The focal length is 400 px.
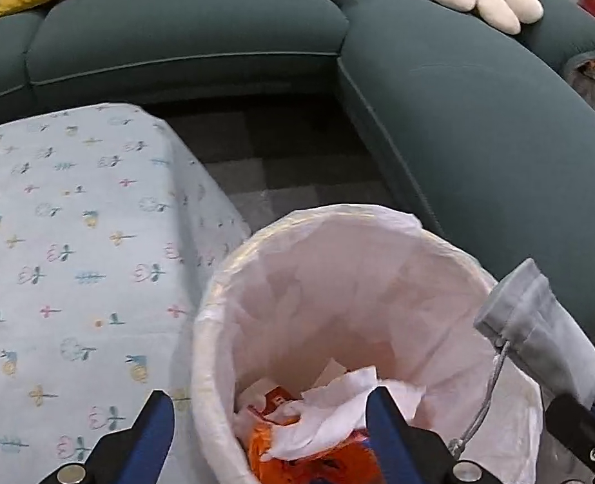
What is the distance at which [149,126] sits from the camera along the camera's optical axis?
0.379 m

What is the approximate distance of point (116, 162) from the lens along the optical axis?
1.111 feet

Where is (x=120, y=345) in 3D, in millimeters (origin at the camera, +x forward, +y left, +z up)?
(237, 116, -66)

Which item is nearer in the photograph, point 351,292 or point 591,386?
point 591,386

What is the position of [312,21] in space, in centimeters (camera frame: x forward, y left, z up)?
(79.2, -4.1, 49.5)

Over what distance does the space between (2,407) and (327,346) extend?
0.319 metres

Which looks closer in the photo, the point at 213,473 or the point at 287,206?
the point at 213,473

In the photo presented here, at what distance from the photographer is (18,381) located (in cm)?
20.4

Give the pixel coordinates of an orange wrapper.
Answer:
[312,469]

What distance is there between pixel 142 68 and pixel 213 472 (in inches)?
30.25

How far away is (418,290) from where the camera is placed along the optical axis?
34.6cm

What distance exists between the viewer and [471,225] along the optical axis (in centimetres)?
51.9

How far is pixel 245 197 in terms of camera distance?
94.3 centimetres

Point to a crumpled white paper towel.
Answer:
[331, 408]

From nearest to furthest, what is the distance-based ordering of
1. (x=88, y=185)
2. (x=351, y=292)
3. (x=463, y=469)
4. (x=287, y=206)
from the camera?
(x=463, y=469)
(x=88, y=185)
(x=351, y=292)
(x=287, y=206)

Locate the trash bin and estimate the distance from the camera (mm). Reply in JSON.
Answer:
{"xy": [215, 311], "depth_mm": 231}

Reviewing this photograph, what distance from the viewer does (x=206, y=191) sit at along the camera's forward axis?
1.517 feet

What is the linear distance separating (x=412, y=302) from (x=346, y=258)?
0.266 ft

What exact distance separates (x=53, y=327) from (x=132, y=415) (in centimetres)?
8.7

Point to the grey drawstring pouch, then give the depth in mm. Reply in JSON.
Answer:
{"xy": [544, 330], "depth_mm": 151}

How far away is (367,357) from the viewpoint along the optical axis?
0.415 m
